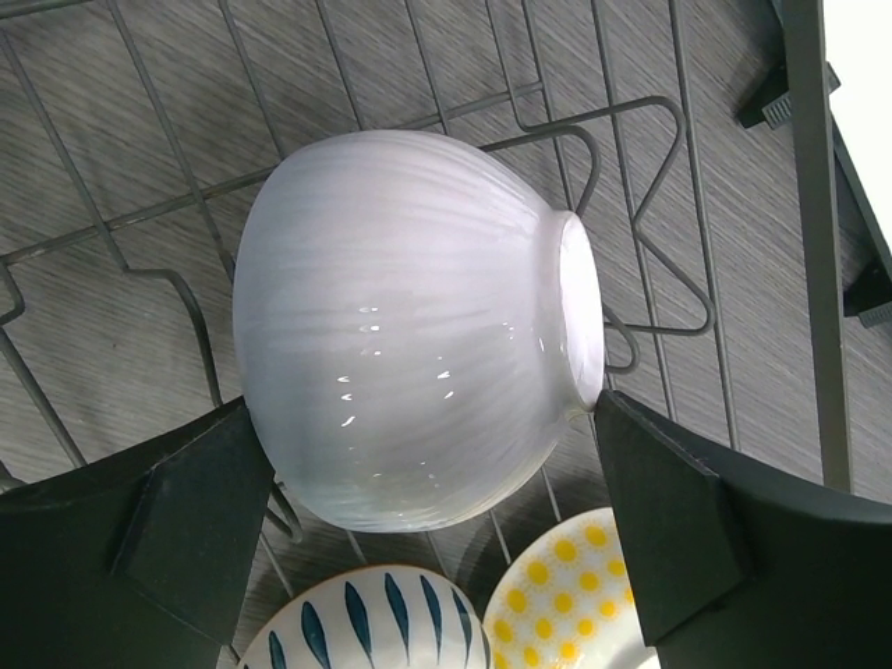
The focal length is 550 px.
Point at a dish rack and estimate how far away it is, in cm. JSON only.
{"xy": [296, 537], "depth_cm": 23.7}
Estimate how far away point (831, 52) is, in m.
0.244
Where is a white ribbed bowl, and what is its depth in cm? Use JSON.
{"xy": [416, 300], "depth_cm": 10.9}
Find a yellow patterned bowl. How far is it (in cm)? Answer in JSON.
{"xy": [562, 606], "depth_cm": 23.6}
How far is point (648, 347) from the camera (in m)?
0.289
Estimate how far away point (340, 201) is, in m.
0.113
